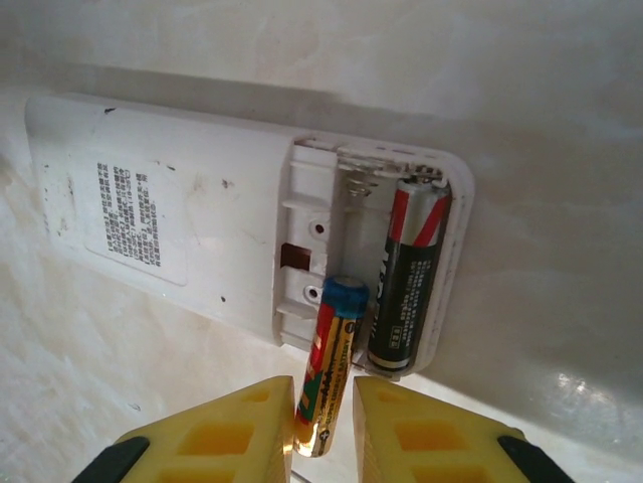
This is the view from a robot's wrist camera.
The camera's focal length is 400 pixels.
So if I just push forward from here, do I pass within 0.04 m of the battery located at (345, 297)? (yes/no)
Yes.
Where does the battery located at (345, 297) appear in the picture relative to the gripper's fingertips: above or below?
Above.
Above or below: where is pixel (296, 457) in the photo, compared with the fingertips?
Below.
